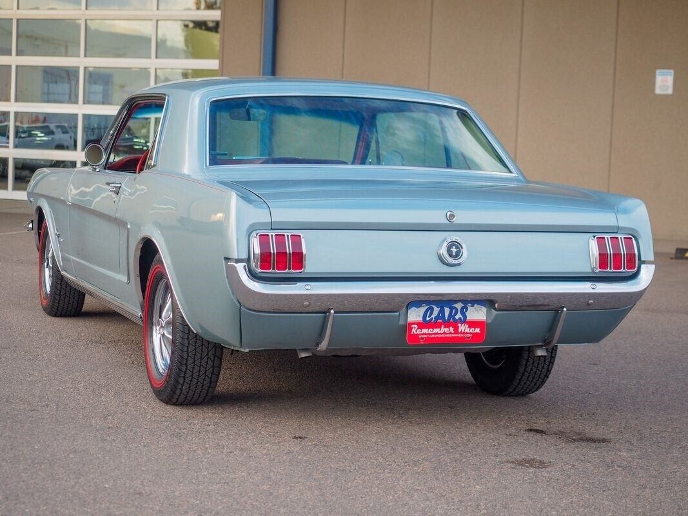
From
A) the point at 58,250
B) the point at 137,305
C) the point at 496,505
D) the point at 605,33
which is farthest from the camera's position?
the point at 605,33

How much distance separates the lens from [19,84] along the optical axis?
1827 centimetres

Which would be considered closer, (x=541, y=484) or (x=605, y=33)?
(x=541, y=484)

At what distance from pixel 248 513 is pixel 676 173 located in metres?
13.7

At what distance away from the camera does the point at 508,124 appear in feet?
52.9

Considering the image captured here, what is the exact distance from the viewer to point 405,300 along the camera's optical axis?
13.3 feet

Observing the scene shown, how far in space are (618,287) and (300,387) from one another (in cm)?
164

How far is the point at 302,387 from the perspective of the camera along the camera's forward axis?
5.14 meters

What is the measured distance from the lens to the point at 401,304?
13.3 ft

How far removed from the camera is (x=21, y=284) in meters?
8.51

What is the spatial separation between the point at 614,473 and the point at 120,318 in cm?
403

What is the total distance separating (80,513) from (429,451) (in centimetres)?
143

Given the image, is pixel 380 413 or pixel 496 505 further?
pixel 380 413

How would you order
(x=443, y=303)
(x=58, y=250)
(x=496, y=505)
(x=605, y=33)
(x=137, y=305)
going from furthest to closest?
1. (x=605, y=33)
2. (x=58, y=250)
3. (x=137, y=305)
4. (x=443, y=303)
5. (x=496, y=505)

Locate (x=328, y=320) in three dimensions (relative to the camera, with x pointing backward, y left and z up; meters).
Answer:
(-3.98, 0.06, -0.24)

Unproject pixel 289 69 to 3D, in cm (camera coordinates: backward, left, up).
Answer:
(-1672, 87, 300)

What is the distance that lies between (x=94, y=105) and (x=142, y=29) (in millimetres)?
1530

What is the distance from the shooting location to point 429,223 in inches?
160

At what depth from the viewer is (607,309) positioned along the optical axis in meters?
4.40

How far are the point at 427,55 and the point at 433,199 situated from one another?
490 inches

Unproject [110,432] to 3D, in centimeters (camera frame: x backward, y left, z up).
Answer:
(-418, 93, -70)

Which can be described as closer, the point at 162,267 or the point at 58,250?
the point at 162,267

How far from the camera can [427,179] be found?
4777mm
